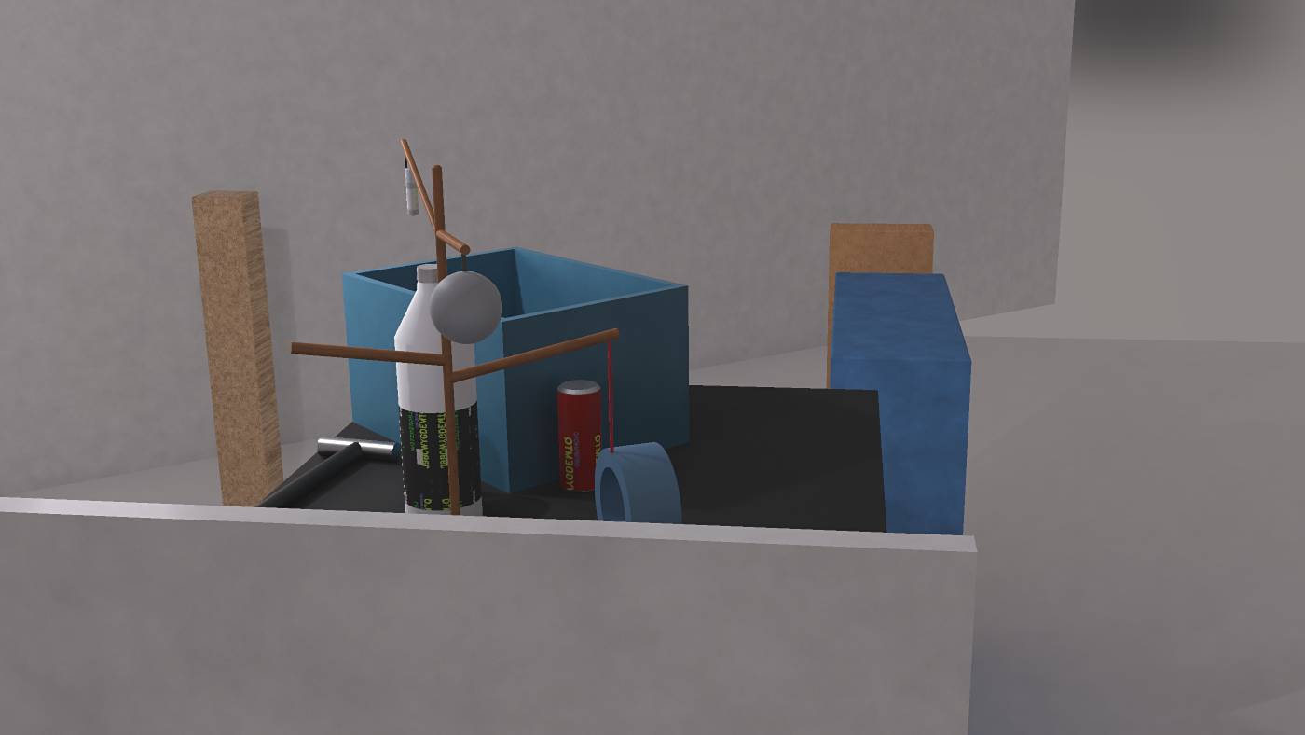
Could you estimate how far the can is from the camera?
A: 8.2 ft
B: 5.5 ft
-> B
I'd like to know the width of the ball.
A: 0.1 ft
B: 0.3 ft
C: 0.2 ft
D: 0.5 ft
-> C
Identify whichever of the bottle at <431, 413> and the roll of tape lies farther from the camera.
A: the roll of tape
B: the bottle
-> B
